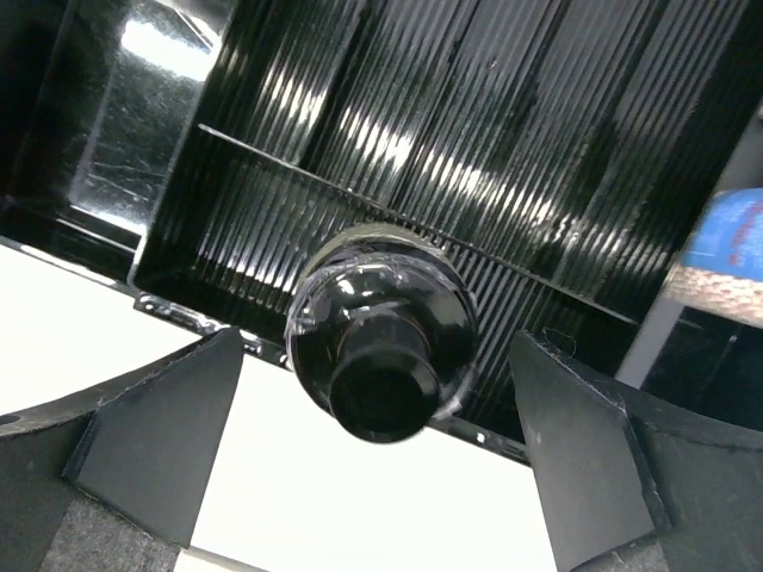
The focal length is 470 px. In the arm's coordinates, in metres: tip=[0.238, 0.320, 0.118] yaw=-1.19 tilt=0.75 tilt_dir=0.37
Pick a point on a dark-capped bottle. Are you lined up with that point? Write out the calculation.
Dark-capped bottle: pixel (382, 350)
Spot straight below the gripper: (374, 341)
Offset right in the image ≈ 0.003 m
Offset up in the image ≈ 0.010 m
Image right, in the arm's axes = (cos(yaw), sin(yaw)) = (cos(-1.19), sin(-1.19)) = (0.372, -0.928)
Image up, in the arm's axes = (-sin(yaw), cos(yaw)) = (0.928, 0.372)
Move = offset right × image right + offset up × image up = 0.003 × (0.372, -0.928) + 0.010 × (0.928, 0.372) = (0.010, 0.001) m
Goal = tip + move = (0.238, 0.320) + (0.010, 0.001) = (0.248, 0.321) m
Length of the move = √(0.010² + 0.001²) = 0.010 m
Lined up (within 0.02 m)? 0.010 < 0.02, so yes
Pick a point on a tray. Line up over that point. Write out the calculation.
Tray: pixel (417, 119)
Spot straight below the gripper: (374, 341)
Offset right in the image ≈ 0.019 m
Offset up in the image ≈ 0.087 m
Image right, in the arm's axes = (cos(yaw), sin(yaw)) = (cos(-1.19), sin(-1.19)) = (0.372, -0.928)
Image up, in the arm's axes = (-sin(yaw), cos(yaw)) = (0.928, 0.372)
Move = offset right × image right + offset up × image up = 0.019 × (0.372, -0.928) + 0.087 × (0.928, 0.372) = (0.088, 0.015) m
Goal = tip + move = (0.238, 0.320) + (0.088, 0.015) = (0.326, 0.335) m
Length of the move = √(0.088² + 0.015²) = 0.089 m
Lined up before moving (within 0.02 m)? 0.089 ≥ 0.02, so no
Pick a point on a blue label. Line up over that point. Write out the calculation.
Blue label: pixel (727, 244)
Spot straight below the gripper: (374, 341)
Offset right in the image ≈ 0.141 m
Offset up in the image ≈ 0.030 m
Image right, in the arm's axes = (cos(yaw), sin(yaw)) = (cos(-1.19), sin(-1.19)) = (0.372, -0.928)
Image up, in the arm's axes = (-sin(yaw), cos(yaw)) = (0.928, 0.372)
Move = offset right × image right + offset up × image up = 0.141 × (0.372, -0.928) + 0.030 × (0.928, 0.372) = (0.080, -0.120) m
Goal = tip + move = (0.238, 0.320) + (0.080, -0.120) = (0.318, 0.200) m
Length of the move = √(0.080² + (-0.120)²) = 0.144 m
Lined up before moving (within 0.02 m)? 0.144 ≥ 0.02, so no
